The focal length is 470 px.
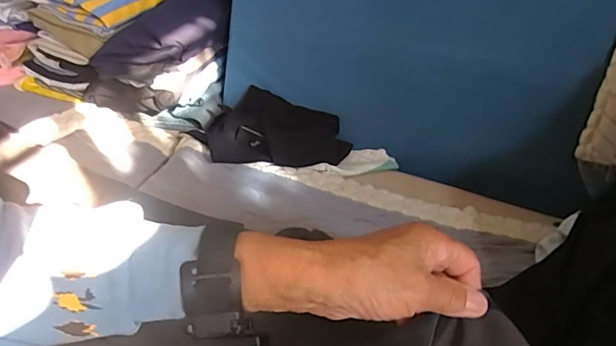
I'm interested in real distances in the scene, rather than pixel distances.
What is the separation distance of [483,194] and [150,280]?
0.561 m

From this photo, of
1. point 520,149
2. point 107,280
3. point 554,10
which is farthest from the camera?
point 520,149

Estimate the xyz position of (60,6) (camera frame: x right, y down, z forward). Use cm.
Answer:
(-46.3, -31.2, 81.9)

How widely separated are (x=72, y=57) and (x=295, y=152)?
46.7cm

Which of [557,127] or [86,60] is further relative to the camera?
[86,60]

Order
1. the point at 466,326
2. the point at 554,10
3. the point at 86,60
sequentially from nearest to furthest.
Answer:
the point at 466,326
the point at 554,10
the point at 86,60

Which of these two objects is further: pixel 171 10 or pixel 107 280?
pixel 171 10

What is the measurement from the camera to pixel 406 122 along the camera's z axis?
0.720m

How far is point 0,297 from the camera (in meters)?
0.261

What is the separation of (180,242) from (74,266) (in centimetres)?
6.1

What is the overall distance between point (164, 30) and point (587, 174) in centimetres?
67.1

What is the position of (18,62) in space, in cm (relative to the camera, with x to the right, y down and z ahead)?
(-57.8, -22.1, 87.8)

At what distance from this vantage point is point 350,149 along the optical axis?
76.3cm

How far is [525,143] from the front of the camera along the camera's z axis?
0.678 m

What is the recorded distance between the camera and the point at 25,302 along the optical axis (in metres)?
0.265

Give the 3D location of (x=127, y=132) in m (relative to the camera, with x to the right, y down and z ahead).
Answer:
(-0.306, -0.070, 0.767)

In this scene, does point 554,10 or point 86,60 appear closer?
point 554,10

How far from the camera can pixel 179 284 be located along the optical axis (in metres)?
0.287

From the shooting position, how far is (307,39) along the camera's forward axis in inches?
28.56

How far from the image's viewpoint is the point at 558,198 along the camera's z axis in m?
0.683

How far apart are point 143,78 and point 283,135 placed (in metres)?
0.268

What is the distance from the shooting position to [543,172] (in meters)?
0.682

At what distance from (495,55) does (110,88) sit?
2.024 ft
